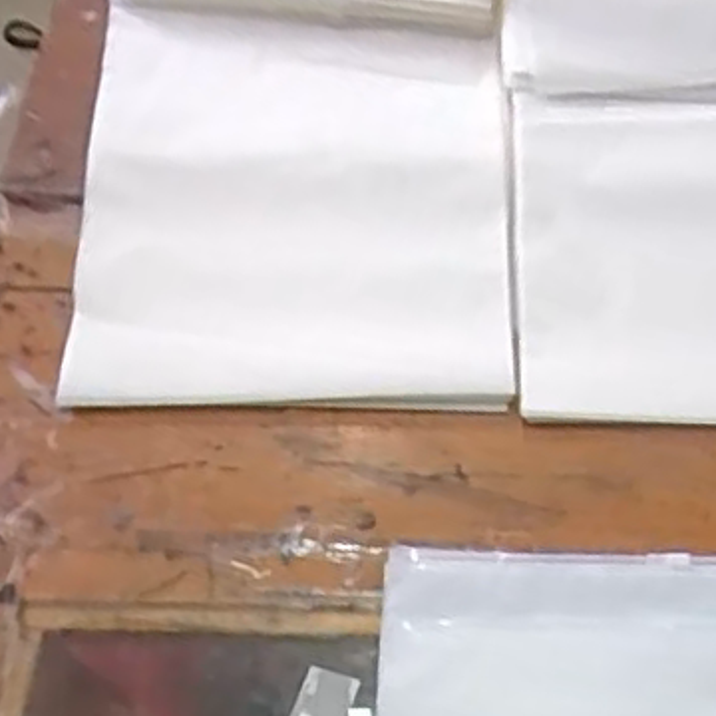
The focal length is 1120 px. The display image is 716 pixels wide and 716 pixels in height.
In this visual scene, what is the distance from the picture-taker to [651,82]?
2.352 feet

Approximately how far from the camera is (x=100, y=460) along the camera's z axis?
621 millimetres

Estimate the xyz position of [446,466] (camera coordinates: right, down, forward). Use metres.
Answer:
(0.049, 0.060, 0.611)

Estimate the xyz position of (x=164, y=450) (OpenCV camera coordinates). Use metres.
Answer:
(-0.103, 0.052, 0.622)

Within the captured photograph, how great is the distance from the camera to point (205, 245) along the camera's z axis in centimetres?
70.2

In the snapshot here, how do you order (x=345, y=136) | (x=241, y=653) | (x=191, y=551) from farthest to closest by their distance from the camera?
1. (x=241, y=653)
2. (x=345, y=136)
3. (x=191, y=551)

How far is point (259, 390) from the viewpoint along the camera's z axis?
2.102ft

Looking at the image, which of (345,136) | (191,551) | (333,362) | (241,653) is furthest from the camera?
(241,653)

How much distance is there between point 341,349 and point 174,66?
240 millimetres

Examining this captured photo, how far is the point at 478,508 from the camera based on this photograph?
594 millimetres

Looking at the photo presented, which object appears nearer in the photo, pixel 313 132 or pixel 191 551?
pixel 191 551

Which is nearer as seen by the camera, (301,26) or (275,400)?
(275,400)

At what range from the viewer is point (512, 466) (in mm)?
606

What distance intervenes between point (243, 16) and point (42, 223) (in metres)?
0.185

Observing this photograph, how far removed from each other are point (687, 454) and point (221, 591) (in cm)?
26.1

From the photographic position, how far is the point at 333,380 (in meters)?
0.642

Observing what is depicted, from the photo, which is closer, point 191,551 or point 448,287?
point 191,551

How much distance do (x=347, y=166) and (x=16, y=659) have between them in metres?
0.352

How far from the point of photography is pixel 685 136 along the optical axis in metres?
0.704

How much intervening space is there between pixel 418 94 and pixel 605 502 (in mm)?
301

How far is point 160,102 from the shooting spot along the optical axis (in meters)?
0.772

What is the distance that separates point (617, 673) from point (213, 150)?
0.421 metres

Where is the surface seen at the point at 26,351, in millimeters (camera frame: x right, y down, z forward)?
(-185, -1, 671)
